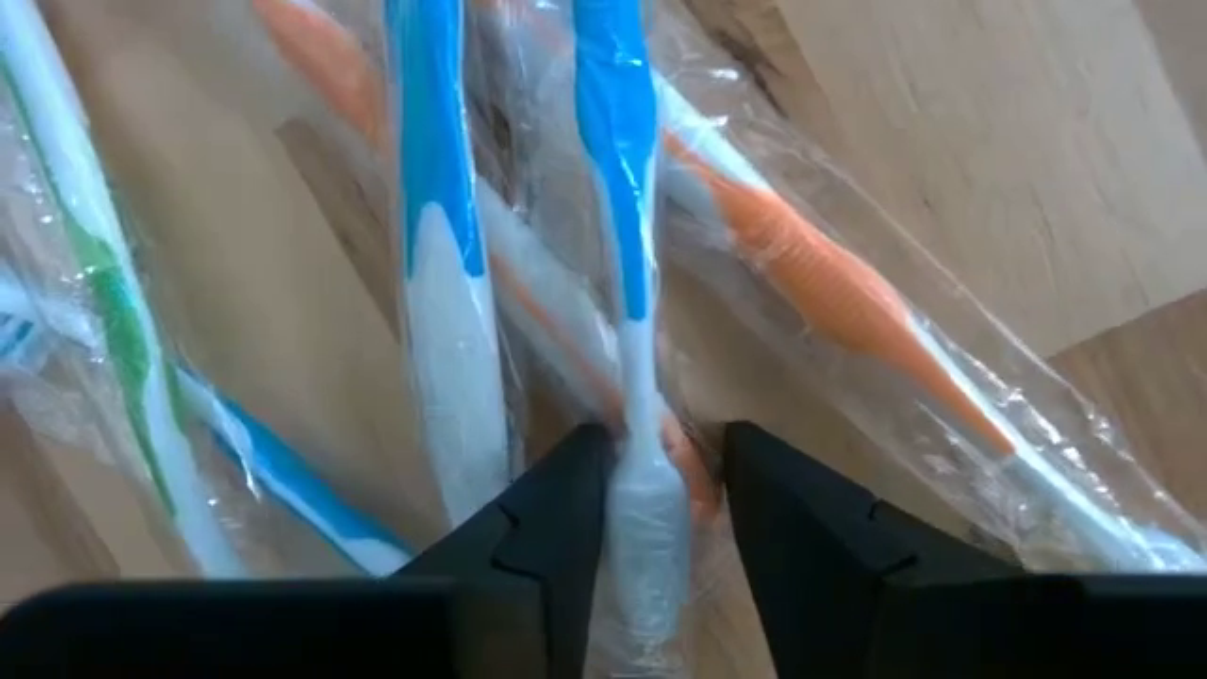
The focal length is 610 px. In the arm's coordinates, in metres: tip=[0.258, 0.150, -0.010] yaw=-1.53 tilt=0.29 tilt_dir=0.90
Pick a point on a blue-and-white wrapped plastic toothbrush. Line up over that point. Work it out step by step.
Blue-and-white wrapped plastic toothbrush: pixel (619, 283)
Where the gripper would land: (674, 442)
Gap right in the image ≈ -0.008 m
Gap up in the image ≈ 0.028 m
Image right, in the arm's axes = (cos(yaw), sin(yaw)) = (cos(-1.53), sin(-1.53)) = (0.041, -0.999)
Image up, in the arm's axes = (-sin(yaw), cos(yaw)) = (0.999, 0.041)
Move = gap right × image right + gap up × image up = -0.008 × (0.041, -0.999) + 0.028 × (0.999, 0.041) = (0.028, 0.009) m
Target = tip + move = (0.258, 0.150) + (0.028, 0.009) = (0.286, 0.159) m
Distance to move = √(0.028² + 0.009²) = 0.029 m
Lined up before the move (within 0.02 m)? 0.029 ≥ 0.02, so no
